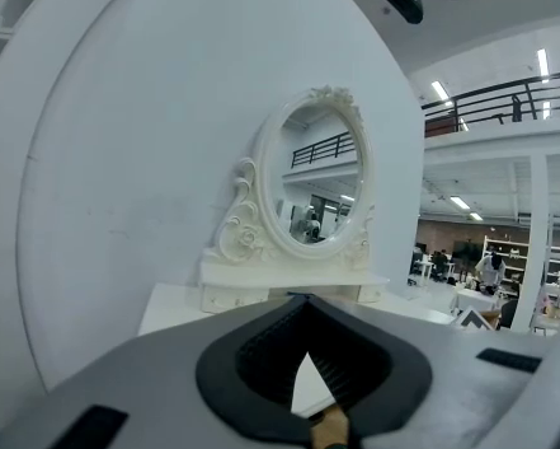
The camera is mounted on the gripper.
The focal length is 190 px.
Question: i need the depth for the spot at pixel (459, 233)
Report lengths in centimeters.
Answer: 464.3cm

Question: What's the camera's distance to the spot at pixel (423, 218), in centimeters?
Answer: 524.3cm

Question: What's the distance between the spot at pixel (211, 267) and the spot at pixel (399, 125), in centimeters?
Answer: 122.5cm

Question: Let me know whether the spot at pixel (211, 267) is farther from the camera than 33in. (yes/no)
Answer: no

